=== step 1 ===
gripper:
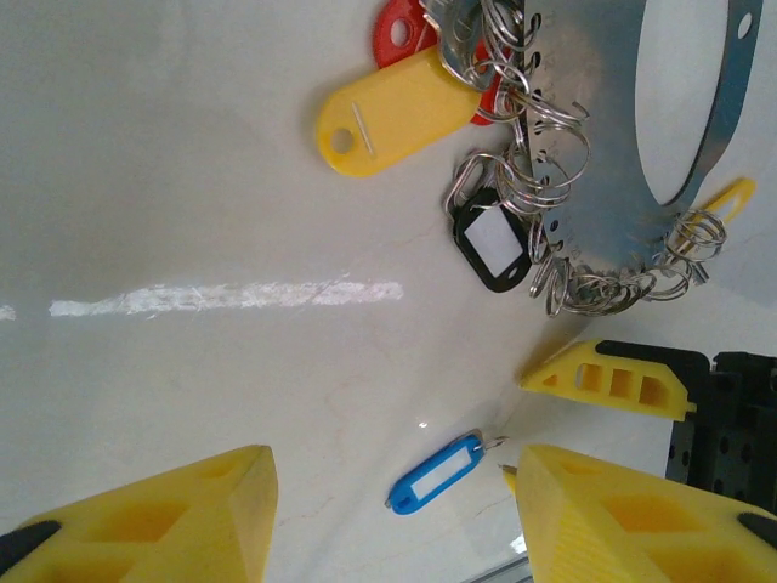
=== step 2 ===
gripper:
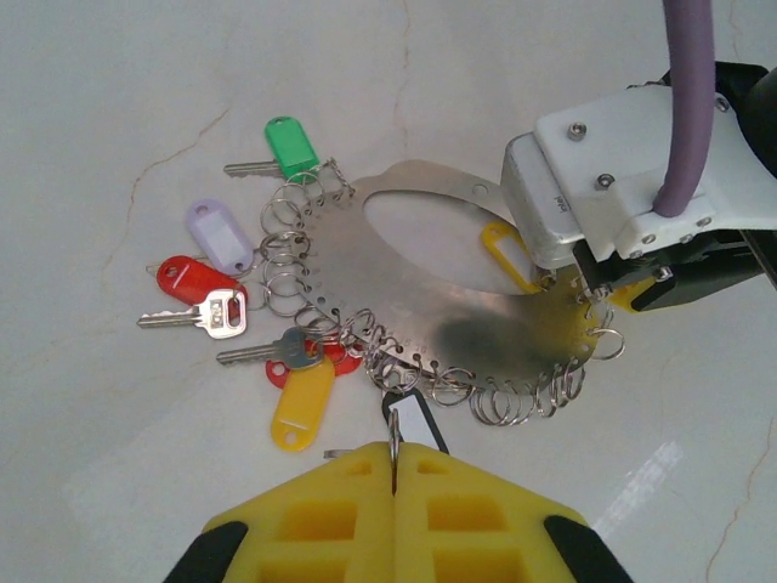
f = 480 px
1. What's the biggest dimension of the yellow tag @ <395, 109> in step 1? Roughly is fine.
39 millimeters
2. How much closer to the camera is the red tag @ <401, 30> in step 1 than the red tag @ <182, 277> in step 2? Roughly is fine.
128 millimeters
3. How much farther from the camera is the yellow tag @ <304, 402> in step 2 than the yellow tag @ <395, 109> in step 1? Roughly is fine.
111 millimeters
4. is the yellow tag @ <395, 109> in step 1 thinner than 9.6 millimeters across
no
